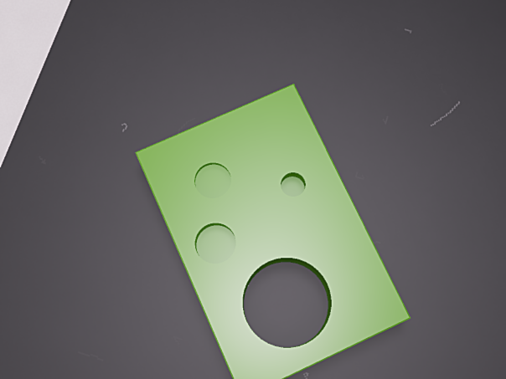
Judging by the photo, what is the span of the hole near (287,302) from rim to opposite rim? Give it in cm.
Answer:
3 cm
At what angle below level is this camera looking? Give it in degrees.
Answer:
78 degrees
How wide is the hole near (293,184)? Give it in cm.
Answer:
1 cm
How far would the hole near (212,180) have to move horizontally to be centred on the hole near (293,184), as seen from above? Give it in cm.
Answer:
3 cm
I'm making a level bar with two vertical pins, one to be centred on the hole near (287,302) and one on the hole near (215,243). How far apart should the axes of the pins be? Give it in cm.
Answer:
4 cm
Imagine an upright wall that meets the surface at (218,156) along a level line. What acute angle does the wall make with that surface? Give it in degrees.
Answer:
90 degrees
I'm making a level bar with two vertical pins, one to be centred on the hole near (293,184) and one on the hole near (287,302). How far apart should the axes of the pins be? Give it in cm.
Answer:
5 cm
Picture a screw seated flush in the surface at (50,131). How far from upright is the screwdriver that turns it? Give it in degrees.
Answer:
0 degrees
